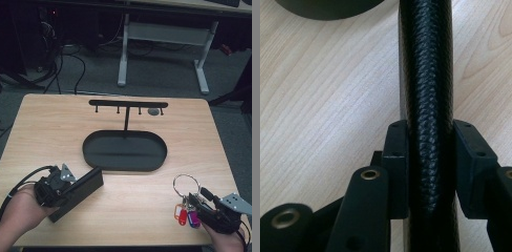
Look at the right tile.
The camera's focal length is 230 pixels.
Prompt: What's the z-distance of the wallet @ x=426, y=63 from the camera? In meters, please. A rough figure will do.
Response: 0.09m

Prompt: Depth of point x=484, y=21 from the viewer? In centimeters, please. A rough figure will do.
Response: 17cm

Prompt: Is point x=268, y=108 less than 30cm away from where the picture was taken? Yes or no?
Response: Yes

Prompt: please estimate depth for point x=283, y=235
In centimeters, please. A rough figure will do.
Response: 5cm

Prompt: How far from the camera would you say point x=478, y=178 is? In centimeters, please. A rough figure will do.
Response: 7cm

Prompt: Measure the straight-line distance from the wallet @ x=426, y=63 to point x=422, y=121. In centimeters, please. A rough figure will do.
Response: 2cm

